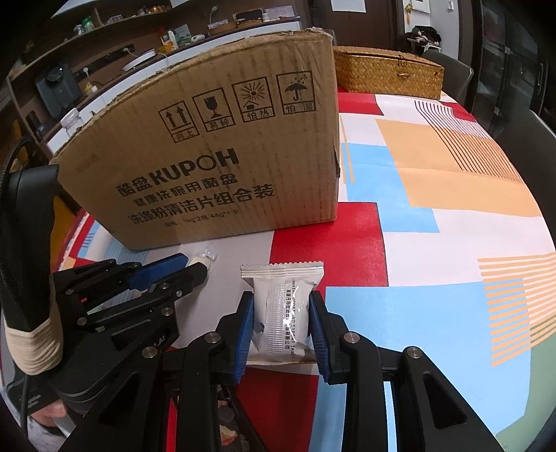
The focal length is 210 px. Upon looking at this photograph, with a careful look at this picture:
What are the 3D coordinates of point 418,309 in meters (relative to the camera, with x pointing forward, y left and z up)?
(0.133, -0.105, -0.054)

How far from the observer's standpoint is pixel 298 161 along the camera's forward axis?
12.6 centimetres

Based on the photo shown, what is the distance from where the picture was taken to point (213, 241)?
20.1 cm

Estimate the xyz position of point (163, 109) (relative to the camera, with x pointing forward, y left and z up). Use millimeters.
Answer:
(85, 62, 69)

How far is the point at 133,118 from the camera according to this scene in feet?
0.28

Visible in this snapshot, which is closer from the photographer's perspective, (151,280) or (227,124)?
(227,124)

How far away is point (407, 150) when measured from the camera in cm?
23.0

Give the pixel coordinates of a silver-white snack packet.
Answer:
(281, 306)

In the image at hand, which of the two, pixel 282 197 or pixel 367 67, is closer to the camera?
pixel 282 197

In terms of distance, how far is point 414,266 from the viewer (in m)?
0.15

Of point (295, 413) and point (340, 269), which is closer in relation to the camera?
point (295, 413)

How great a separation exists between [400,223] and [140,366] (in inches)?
8.27

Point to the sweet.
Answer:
(201, 259)

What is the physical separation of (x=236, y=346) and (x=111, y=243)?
0.922ft

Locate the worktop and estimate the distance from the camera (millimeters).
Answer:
(451, 216), 168 millimeters

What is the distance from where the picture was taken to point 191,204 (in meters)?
0.15

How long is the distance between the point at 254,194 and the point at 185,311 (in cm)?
11.5

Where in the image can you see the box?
(222, 156)

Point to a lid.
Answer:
(387, 54)

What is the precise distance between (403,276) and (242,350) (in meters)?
0.13

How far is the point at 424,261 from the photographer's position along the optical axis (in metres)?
0.15

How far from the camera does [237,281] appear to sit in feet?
0.57
